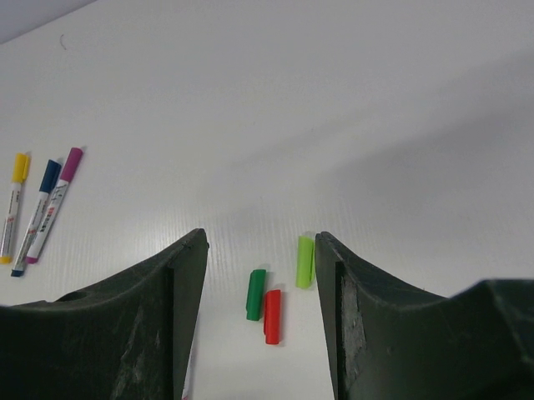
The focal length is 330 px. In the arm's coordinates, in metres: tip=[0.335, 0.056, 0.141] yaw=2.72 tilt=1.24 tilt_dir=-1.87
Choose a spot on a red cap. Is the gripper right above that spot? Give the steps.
Red cap: at (273, 296)
Spot straight below the gripper: (322, 269)
Gap right in the picture ≈ -0.040 m
Gap up in the picture ≈ -0.021 m
Picture right, in the arm's axes = (cos(yaw), sin(yaw)) = (cos(2.72), sin(2.72)) = (-0.912, 0.409)
Picture up, in the arm's axes = (-sin(yaw), cos(yaw)) = (-0.409, -0.912)
Move = gap right × picture right + gap up × picture up = -0.040 × (-0.912, 0.409) + (-0.021) × (-0.409, -0.912) = (0.045, 0.003) m
New position = tip + move = (0.335, 0.056) + (0.045, 0.003) = (0.380, 0.059) m
Length of the move = √(0.045² + 0.003²) = 0.045 m
Lined up (within 0.02 m)? 0.045 ≥ 0.02, so no
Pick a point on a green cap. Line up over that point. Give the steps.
Green cap: at (254, 296)
Spot straight below the gripper: (322, 269)
Gap right in the picture ≈ -0.055 m
Gap up in the picture ≈ -0.021 m
Picture right, in the arm's axes = (cos(yaw), sin(yaw)) = (cos(2.72), sin(2.72)) = (-0.912, 0.409)
Picture up, in the arm's axes = (-sin(yaw), cos(yaw)) = (-0.409, -0.912)
Move = gap right × picture right + gap up × picture up = -0.055 × (-0.912, 0.409) + (-0.021) × (-0.409, -0.912) = (0.059, -0.003) m
New position = tip + move = (0.335, 0.056) + (0.059, -0.003) = (0.394, 0.053) m
Length of the move = √(0.059² + (-0.003)²) = 0.059 m
Lined up before moving (within 0.02 m)? 0.059 ≥ 0.02, so no
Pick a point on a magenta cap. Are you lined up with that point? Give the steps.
Magenta cap: at (75, 156)
Spot straight below the gripper: (322, 269)
Gap right in the picture ≈ -0.288 m
Gap up in the picture ≈ 0.141 m
Picture right, in the arm's axes = (cos(yaw), sin(yaw)) = (cos(2.72), sin(2.72)) = (-0.912, 0.409)
Picture up, in the arm's axes = (-sin(yaw), cos(yaw)) = (-0.409, -0.912)
Move = gap right × picture right + gap up × picture up = -0.288 × (-0.912, 0.409) + 0.141 × (-0.409, -0.912) = (0.205, -0.246) m
New position = tip + move = (0.335, 0.056) + (0.205, -0.246) = (0.540, -0.190) m
Length of the move = √(0.205² + (-0.246)²) = 0.320 m
Lined up (within 0.02 m)? 0.320 ≥ 0.02, so no
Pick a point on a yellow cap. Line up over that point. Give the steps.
Yellow cap: at (22, 160)
Spot straight below the gripper: (322, 269)
Gap right in the picture ≈ -0.379 m
Gap up in the picture ≈ 0.149 m
Picture right, in the arm's axes = (cos(yaw), sin(yaw)) = (cos(2.72), sin(2.72)) = (-0.912, 0.409)
Picture up, in the arm's axes = (-sin(yaw), cos(yaw)) = (-0.409, -0.912)
Move = gap right × picture right + gap up × picture up = -0.379 × (-0.912, 0.409) + 0.149 × (-0.409, -0.912) = (0.285, -0.291) m
New position = tip + move = (0.335, 0.056) + (0.285, -0.291) = (0.620, -0.235) m
Length of the move = √(0.285² + (-0.291)²) = 0.407 m
Lined up before moving (within 0.02 m)? 0.407 ≥ 0.02, so no
